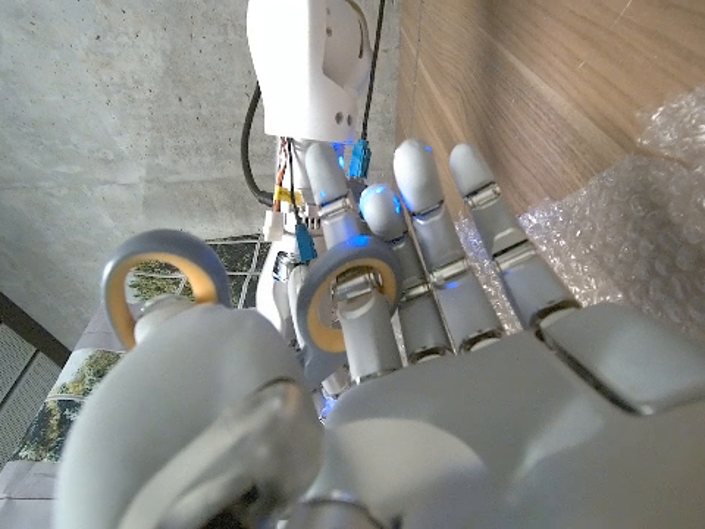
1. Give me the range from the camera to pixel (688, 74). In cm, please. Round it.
I'd say 14 cm.
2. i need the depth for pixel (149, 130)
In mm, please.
Pixel (149, 130) sits about 943 mm away.
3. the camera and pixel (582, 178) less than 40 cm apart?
Yes
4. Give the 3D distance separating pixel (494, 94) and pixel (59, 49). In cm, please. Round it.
roughly 101 cm
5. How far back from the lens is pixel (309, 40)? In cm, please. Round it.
Looks like 23 cm.
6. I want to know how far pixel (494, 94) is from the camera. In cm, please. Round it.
I'd estimate 33 cm.
